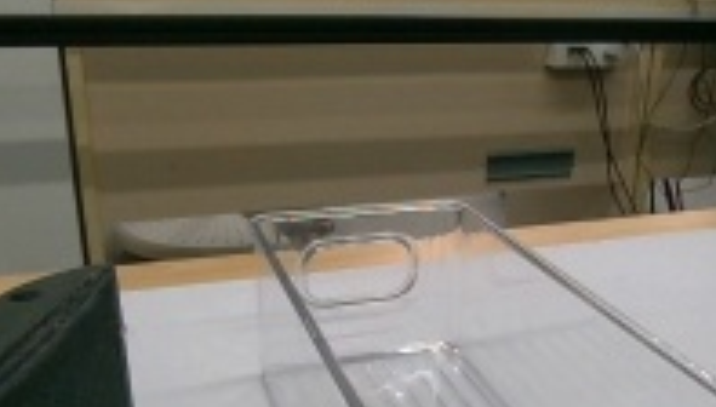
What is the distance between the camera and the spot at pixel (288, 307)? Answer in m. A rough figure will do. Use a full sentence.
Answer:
The spot at pixel (288, 307) appears at a camera distance of 0.3 meters.
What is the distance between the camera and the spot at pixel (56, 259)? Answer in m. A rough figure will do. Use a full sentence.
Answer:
The spot at pixel (56, 259) appears at a camera distance of 1.4 meters.
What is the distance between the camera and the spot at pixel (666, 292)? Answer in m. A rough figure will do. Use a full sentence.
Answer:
The spot at pixel (666, 292) appears at a camera distance of 0.4 meters.
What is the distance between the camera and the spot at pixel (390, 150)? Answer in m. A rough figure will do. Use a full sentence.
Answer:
The spot at pixel (390, 150) appears at a camera distance of 1.6 meters.
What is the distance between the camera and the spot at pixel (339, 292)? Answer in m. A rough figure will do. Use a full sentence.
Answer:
The spot at pixel (339, 292) appears at a camera distance of 0.4 meters.
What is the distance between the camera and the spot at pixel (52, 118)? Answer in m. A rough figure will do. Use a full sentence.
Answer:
The spot at pixel (52, 118) appears at a camera distance of 1.4 meters.
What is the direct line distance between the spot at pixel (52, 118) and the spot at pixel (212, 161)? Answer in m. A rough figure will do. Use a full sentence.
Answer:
In the real scene, the spot at pixel (52, 118) and the spot at pixel (212, 161) are separated by 0.3 meters, point to point.
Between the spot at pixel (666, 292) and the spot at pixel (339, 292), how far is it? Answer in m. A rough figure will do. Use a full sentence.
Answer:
The straight-line distance between the spot at pixel (339, 292) and the spot at pixel (666, 292) is 0.2 meters.
